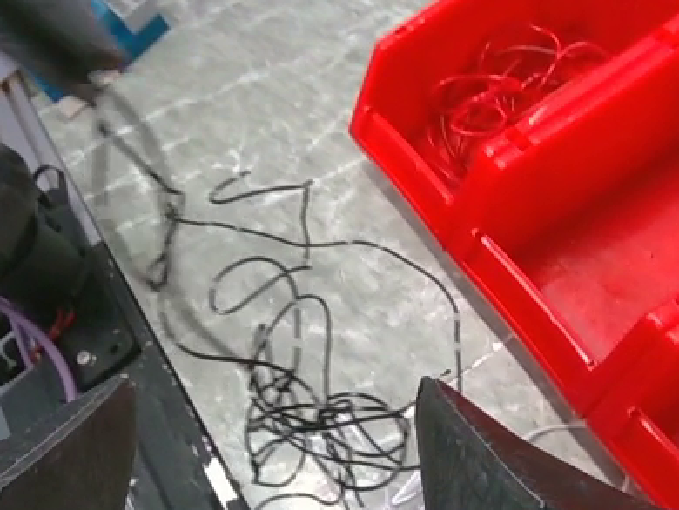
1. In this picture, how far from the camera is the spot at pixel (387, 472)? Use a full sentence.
The range from the camera to the spot at pixel (387, 472) is 37.3 cm.
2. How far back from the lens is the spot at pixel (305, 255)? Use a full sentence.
The range from the camera to the spot at pixel (305, 255) is 46.6 cm.
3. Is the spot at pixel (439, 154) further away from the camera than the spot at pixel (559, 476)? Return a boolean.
true
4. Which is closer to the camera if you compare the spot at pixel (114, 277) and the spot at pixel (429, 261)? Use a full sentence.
Of the spot at pixel (114, 277) and the spot at pixel (429, 261), the shallower in depth is the spot at pixel (429, 261).
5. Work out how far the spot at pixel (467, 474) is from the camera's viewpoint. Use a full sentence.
In this image, the depth of the spot at pixel (467, 474) is roughly 10.3 cm.
